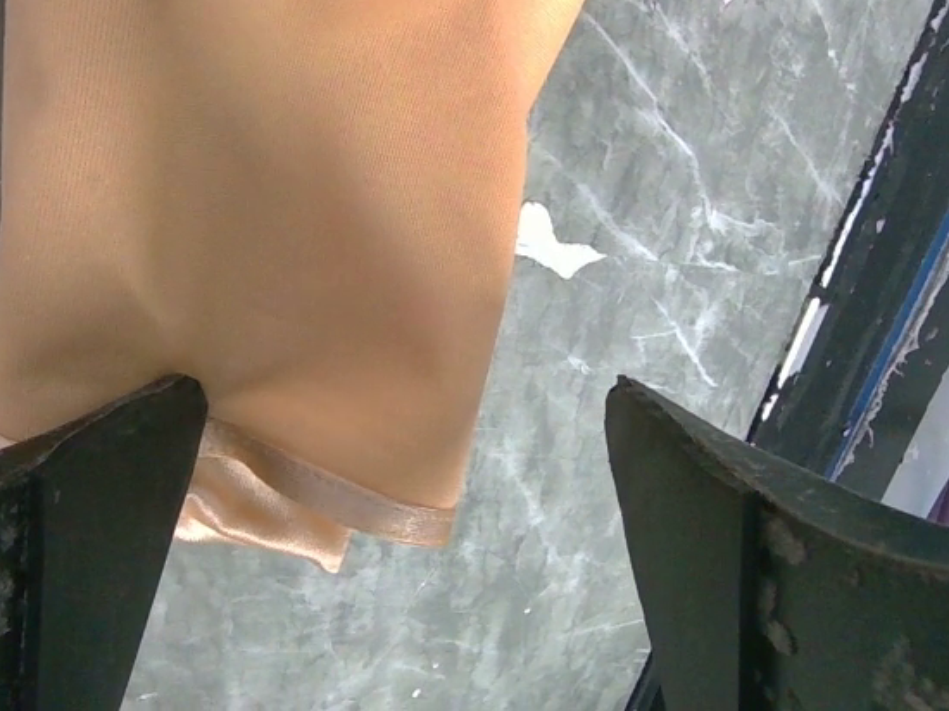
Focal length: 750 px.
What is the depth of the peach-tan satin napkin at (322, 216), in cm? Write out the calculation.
True span ≈ 9.1 cm
Edges: (3, 200), (515, 227)
Span in pixels = √((515 - 3)² + (227 - 200)²) = 513 px
Depth = focal length × true span / span in pixels = 750 × 9.1 / 513 = 13.3 cm
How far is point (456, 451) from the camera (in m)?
0.154
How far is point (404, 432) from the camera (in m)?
0.148
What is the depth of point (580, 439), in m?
0.227
